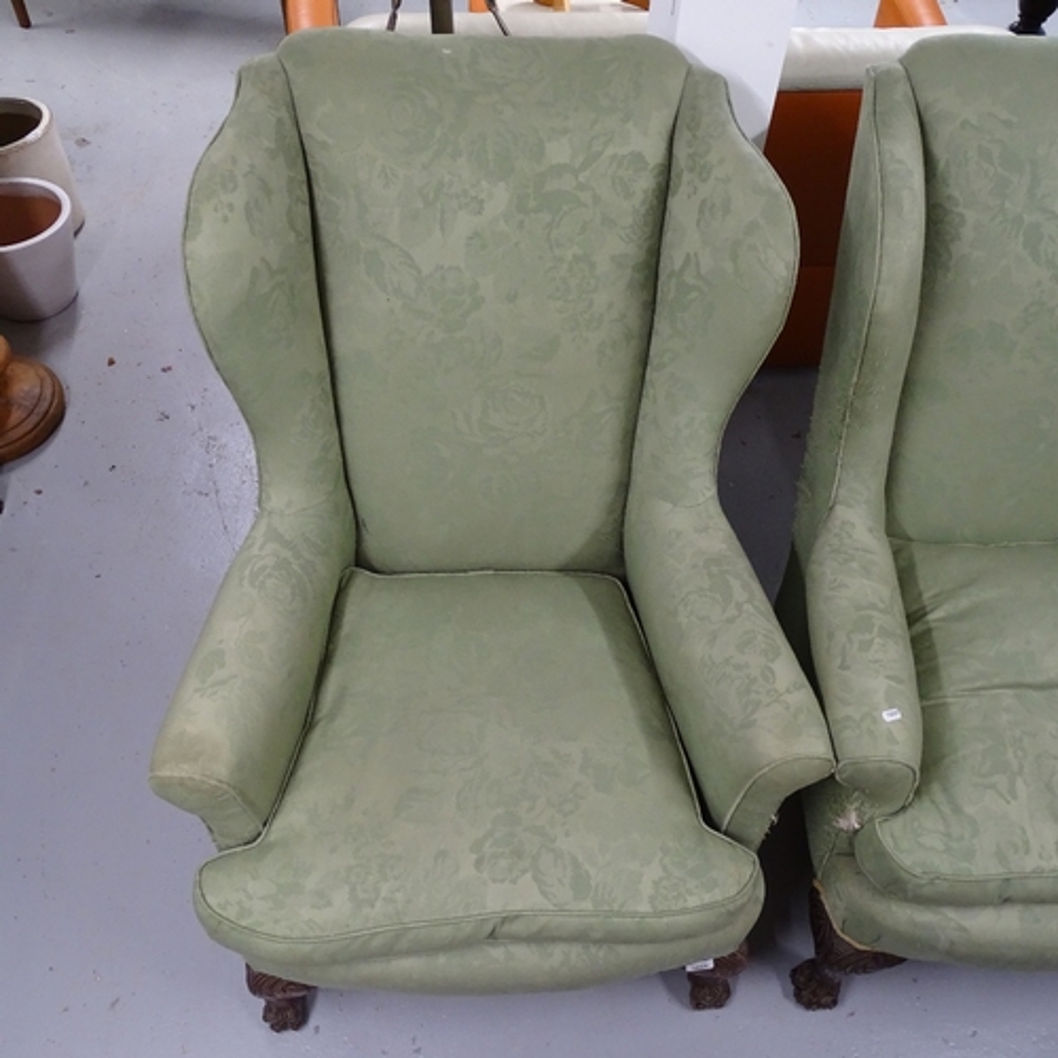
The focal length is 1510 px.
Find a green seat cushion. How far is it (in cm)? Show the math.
Position in the image: (481, 786)
Edges: (202, 870), (680, 752)
Size in the image = √((680 − 202)² + (870 − 752)²) = 492 px
Physical size ≈ 50.0 cm
Depth = focal length × physical size / size in the image = 1510 × 50.0 / 492 = 153.5 cm
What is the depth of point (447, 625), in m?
1.698
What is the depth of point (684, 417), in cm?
165.6
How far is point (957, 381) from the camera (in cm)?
171.2
